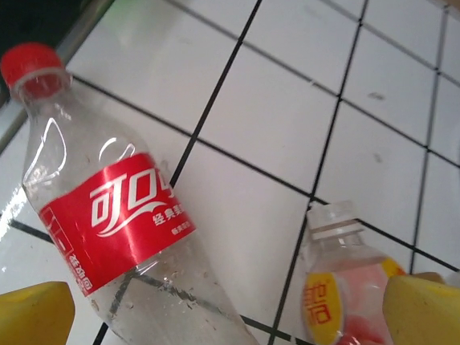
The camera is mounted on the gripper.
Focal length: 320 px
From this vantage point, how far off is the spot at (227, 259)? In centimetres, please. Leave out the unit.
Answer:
20.8
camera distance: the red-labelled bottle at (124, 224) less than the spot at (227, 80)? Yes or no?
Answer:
Yes
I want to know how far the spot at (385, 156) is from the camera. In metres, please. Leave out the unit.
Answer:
0.281
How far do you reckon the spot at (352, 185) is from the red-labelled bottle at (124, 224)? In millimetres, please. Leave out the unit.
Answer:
191
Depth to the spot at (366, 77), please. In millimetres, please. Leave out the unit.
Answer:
302
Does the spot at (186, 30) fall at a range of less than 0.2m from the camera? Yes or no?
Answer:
No
